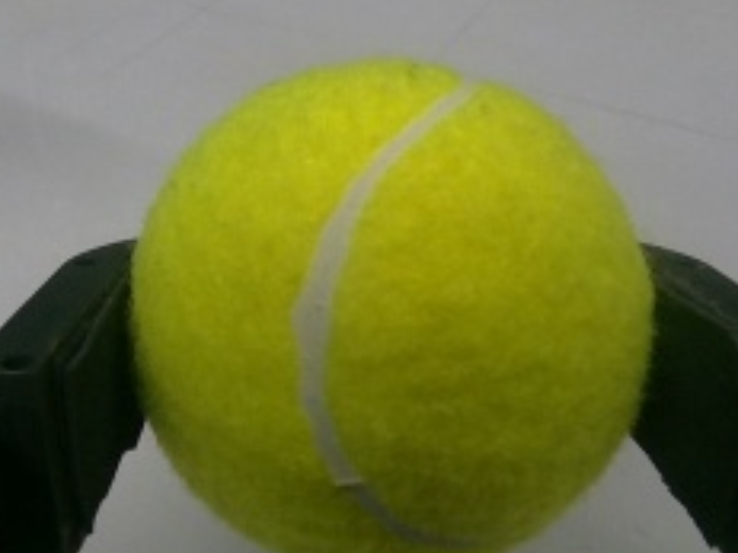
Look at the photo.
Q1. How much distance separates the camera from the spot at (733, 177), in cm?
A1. 24 cm

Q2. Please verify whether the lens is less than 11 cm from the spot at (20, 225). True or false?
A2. False

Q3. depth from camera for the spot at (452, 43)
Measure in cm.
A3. 31 cm

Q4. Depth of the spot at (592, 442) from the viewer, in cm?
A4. 6 cm

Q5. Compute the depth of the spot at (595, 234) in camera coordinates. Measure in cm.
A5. 6 cm

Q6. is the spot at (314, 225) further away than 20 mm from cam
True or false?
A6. True

